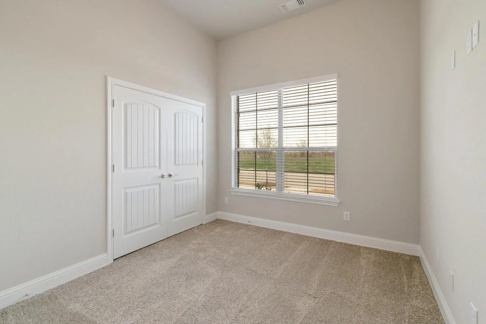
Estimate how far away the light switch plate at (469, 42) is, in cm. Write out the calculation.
Edge pixels: (471, 27), (467, 54)
Physical span ≈ 15.2 cm
Span in the image = √((471 − 467)² + (54 − 27)²) = 27 px
Focal length ≈ 240 px
Depth = focal length × physical span / span in the image = 240 × 15.2 / 27 = 135.1 cm
